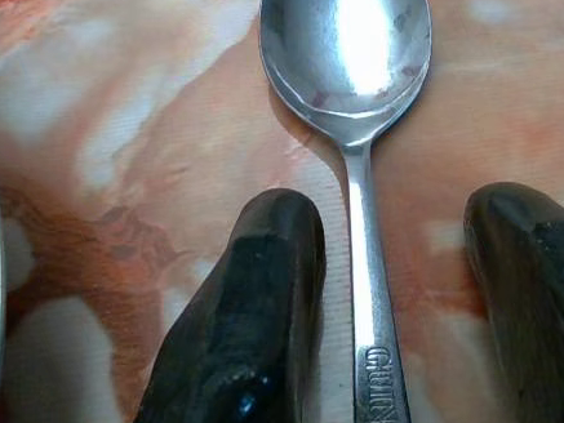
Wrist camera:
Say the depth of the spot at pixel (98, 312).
~108 millimetres.
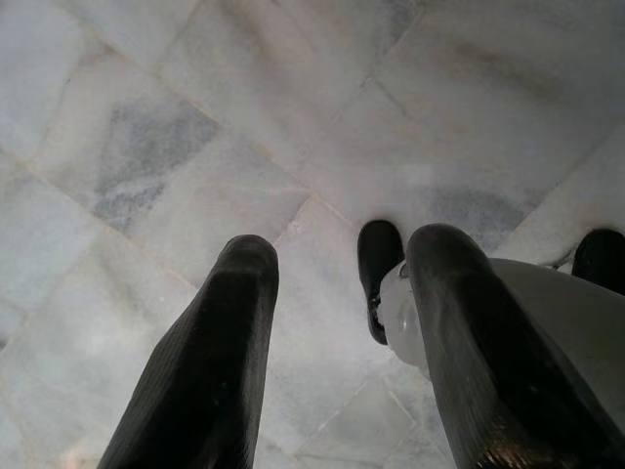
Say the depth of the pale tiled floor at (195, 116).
~645 millimetres.
